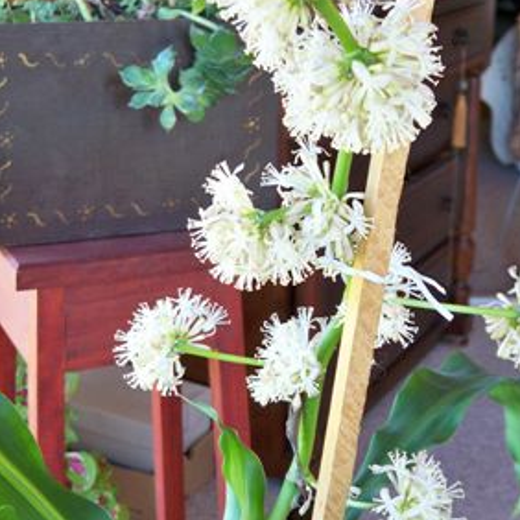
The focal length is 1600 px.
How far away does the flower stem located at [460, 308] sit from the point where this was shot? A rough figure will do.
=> Approximately 99 cm
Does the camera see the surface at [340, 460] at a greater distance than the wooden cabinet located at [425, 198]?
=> No
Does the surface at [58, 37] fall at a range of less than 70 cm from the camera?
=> No
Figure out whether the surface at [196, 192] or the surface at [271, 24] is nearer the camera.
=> The surface at [271, 24]
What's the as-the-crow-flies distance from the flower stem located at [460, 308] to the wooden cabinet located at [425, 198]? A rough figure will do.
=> Approximately 150 cm
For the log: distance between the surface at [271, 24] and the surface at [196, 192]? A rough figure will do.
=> Approximately 55 cm
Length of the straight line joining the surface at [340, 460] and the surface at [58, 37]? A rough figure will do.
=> Approximately 48 cm
